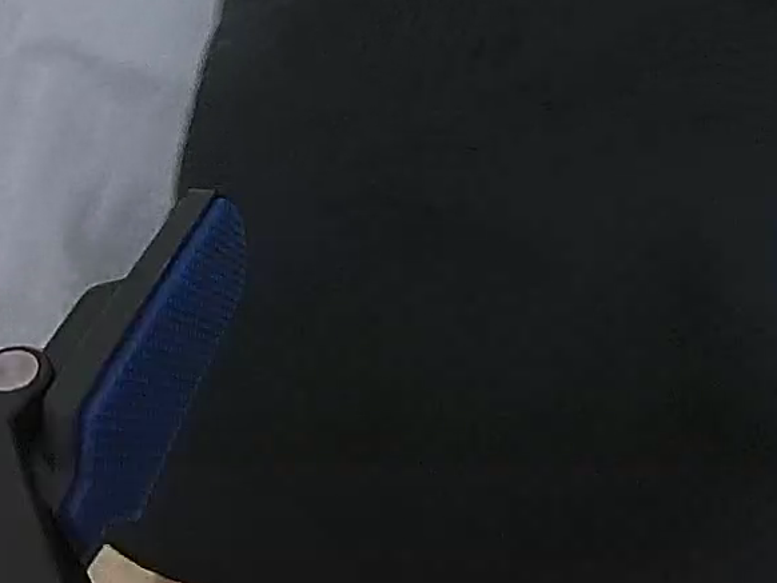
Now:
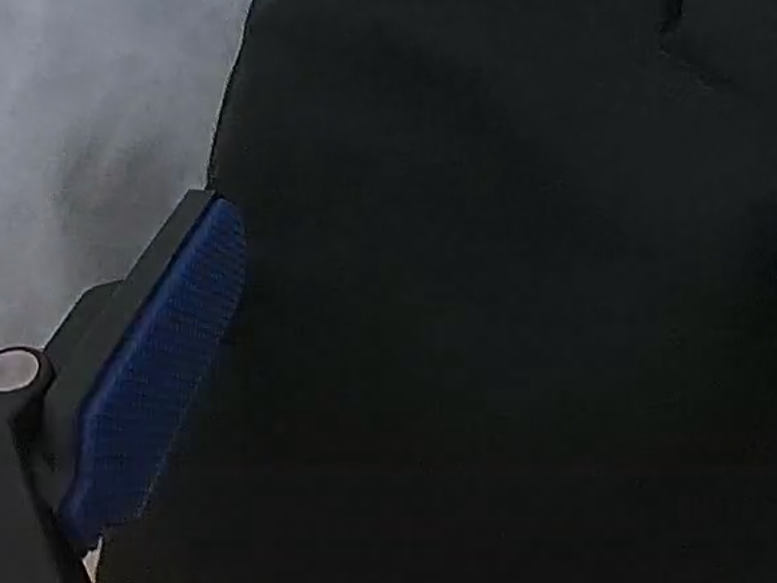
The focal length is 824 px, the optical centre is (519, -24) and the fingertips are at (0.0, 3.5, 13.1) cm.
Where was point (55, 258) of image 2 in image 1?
[65, 289]
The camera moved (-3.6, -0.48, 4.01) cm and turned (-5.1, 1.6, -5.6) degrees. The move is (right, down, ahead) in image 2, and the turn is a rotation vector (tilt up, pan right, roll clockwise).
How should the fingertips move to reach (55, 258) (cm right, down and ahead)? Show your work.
Same point in image 1: (65, 289)
Lens distortion: too large to triangulate
Depth by eye: about 15.3 cm
Right of the camera: about -10.3 cm
Down from the camera: about 6.2 cm
From the fingertips = (right, down, depth) - fingertips = (-10.3, 6.2, 15.3) - (0.0, 3.5, 13.1) = (-10.3, 2.7, 2.2) cm
If I closed now, would that point be between the fingertips? no
